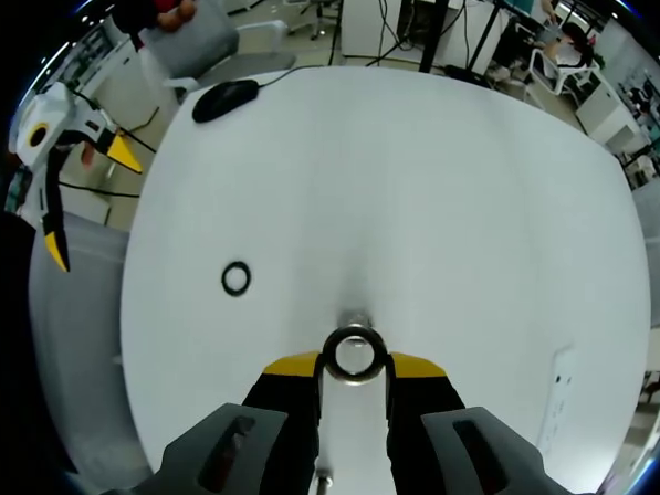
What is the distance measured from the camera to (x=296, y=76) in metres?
0.294

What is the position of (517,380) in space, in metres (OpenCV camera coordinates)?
(0.206, 0.148, 0.165)

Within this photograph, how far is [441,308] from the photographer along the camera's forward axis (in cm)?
19.6

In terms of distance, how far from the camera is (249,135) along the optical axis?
0.862 ft

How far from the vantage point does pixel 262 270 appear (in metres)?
0.216

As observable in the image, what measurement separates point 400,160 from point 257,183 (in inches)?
6.28

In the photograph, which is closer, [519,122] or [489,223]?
[489,223]

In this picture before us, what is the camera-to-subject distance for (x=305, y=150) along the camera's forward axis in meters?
0.249

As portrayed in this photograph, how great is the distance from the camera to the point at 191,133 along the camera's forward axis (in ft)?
0.909

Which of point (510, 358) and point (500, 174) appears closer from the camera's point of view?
point (510, 358)

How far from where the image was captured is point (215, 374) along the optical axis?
19.1 centimetres

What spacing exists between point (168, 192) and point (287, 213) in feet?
0.583

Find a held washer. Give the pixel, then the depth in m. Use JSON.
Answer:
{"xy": [328, 357], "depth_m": 0.118}

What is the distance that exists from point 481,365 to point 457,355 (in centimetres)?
3.4

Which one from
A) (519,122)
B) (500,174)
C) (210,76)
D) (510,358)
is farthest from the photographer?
(210,76)

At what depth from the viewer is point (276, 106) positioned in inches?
10.82

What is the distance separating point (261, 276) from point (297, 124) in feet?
0.616

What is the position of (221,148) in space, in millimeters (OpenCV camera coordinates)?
(-141, -127, 261)
